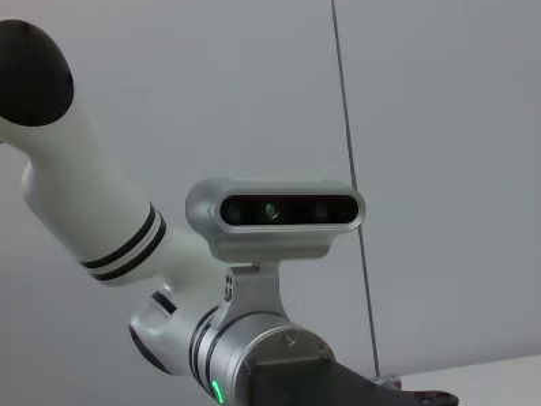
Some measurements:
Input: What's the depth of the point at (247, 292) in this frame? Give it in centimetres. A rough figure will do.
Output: 45 centimetres
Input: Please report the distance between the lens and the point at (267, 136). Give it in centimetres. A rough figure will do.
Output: 87 centimetres
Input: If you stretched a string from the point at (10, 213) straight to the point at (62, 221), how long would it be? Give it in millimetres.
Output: 414 millimetres
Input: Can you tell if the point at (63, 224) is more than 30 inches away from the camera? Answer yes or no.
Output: No
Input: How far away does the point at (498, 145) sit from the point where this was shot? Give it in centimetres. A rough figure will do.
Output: 88 centimetres
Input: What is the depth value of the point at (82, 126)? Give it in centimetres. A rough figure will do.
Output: 46 centimetres
